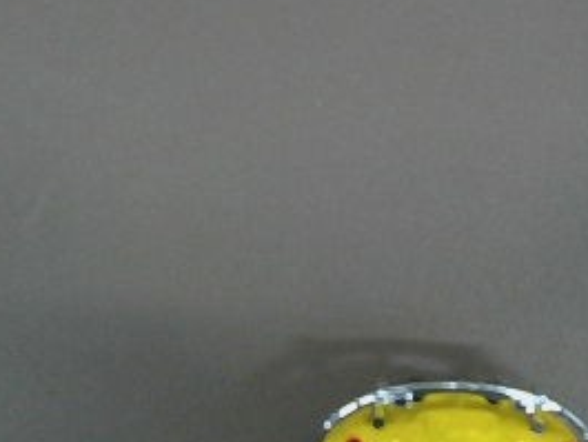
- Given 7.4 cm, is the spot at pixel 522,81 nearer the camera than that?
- no
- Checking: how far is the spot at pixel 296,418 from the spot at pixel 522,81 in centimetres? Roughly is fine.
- 7 cm
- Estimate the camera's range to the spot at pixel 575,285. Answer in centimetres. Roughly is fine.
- 17 cm
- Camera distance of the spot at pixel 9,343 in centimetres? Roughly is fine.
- 17 cm
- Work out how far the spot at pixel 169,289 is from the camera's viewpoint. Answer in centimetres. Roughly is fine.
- 17 cm
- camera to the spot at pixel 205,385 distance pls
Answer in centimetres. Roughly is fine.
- 17 cm
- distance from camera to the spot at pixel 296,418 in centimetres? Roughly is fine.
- 17 cm
